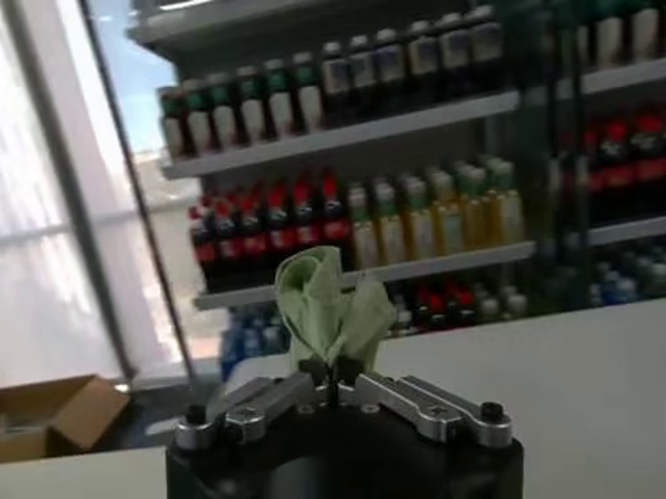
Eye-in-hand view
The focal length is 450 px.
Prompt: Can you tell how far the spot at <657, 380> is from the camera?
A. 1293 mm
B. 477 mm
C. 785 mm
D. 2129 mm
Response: B. 477 mm

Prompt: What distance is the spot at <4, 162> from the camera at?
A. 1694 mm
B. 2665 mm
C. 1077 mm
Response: A. 1694 mm

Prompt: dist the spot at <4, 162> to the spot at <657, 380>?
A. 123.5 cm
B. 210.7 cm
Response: B. 210.7 cm

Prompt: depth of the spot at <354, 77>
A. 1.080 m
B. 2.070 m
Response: A. 1.080 m

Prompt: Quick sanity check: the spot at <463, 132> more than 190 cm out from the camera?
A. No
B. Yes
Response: A. No

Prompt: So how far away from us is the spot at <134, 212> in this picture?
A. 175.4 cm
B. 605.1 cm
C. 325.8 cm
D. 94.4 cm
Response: A. 175.4 cm

